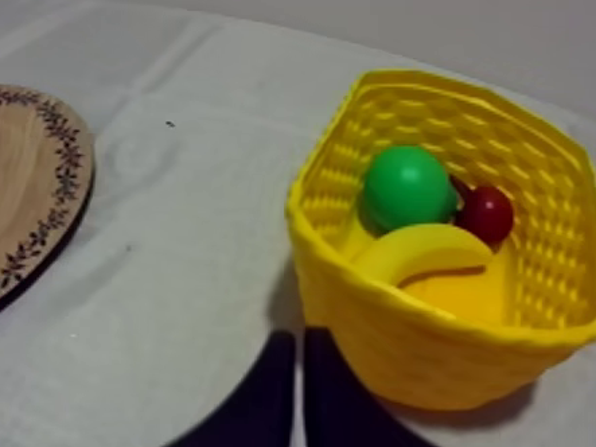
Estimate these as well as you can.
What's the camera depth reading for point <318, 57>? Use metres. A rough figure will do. The z-distance from the camera to point <318, 57> is 0.59 meters.
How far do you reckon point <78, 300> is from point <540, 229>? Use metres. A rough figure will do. As the crow flies, point <78, 300> to point <540, 229> is 0.33 meters.
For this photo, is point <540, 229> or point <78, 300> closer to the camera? Of the two, point <540, 229> and point <78, 300>, the one nearest the camera is point <78, 300>.
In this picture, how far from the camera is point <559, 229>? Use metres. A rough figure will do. The range from the camera to point <559, 229> is 0.34 meters.
